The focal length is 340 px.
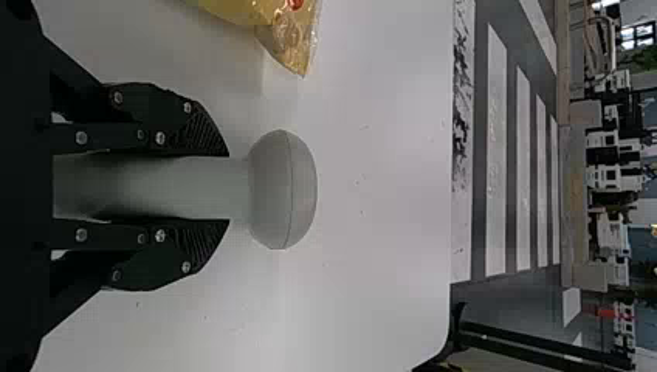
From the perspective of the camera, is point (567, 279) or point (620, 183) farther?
point (620, 183)

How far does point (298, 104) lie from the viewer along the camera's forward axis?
283 mm

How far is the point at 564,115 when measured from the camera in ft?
17.868

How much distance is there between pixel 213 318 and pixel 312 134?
163mm

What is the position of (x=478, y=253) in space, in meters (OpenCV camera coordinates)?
(1.129, 0.540, 2.628)

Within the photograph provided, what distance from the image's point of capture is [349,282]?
32.5cm

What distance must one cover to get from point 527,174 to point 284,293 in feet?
13.969

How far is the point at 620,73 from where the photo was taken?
715.2 centimetres

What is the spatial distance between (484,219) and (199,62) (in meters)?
2.901

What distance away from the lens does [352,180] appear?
0.332 meters

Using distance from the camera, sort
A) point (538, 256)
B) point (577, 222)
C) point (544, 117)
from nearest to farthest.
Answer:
1. point (538, 256)
2. point (544, 117)
3. point (577, 222)

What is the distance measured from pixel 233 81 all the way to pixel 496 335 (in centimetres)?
250.3

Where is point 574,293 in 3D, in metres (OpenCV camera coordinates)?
(4.464, 2.031, 6.196)

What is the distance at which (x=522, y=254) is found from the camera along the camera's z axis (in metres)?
3.638

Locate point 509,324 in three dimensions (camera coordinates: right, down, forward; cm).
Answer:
(167.1, 133.9, 318.7)

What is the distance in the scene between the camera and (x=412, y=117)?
0.426 m

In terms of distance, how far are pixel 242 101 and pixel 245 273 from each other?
0.406 feet

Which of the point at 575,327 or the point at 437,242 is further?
the point at 575,327

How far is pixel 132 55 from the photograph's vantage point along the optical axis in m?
0.189

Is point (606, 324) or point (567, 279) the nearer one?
point (567, 279)

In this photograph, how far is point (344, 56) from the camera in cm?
33.1

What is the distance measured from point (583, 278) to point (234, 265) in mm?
6476

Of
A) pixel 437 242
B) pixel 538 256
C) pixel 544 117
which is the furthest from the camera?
pixel 544 117
